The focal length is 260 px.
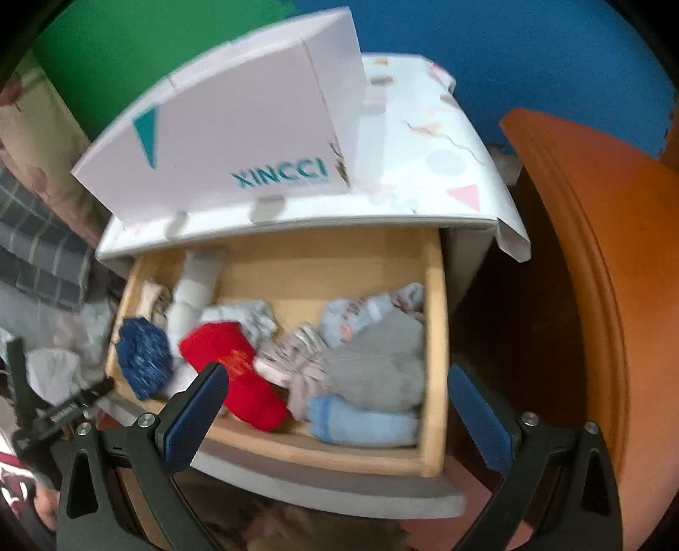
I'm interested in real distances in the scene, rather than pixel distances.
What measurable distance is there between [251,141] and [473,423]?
7.04 inches

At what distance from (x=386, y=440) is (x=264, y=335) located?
0.158m

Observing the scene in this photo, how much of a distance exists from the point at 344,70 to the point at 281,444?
0.286 m

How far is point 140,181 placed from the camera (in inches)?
6.48

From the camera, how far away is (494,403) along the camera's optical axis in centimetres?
6.9

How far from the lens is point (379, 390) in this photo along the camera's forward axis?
18.7 centimetres

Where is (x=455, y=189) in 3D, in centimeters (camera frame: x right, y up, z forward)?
(7.9, 6.6, 15.4)

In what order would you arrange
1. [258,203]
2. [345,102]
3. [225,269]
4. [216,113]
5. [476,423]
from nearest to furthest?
[476,423] < [216,113] < [345,102] < [258,203] < [225,269]

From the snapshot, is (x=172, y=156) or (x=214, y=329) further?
(x=214, y=329)

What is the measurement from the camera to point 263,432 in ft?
0.690

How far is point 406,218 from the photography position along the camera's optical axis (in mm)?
154

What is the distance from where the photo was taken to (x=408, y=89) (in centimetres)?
22.1

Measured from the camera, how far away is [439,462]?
0.472 feet

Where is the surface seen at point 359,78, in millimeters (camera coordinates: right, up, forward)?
(21, 206, 195)

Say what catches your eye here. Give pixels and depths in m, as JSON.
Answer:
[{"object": "red roll", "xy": [238, 373], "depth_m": 0.209}, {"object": "drawer", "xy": [437, 339], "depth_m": 0.177}]

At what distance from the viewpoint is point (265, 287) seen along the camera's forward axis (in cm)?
31.3

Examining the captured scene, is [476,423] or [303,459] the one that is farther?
[303,459]

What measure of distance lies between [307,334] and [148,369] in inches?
6.88
